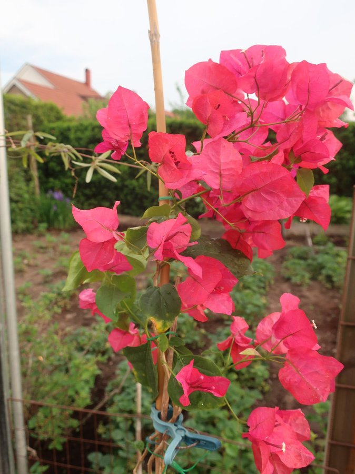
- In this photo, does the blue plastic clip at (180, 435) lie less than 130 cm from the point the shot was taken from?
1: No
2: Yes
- 2
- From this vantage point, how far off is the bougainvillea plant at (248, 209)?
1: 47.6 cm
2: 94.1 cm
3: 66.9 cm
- 1
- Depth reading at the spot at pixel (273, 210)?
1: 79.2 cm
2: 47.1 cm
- 2
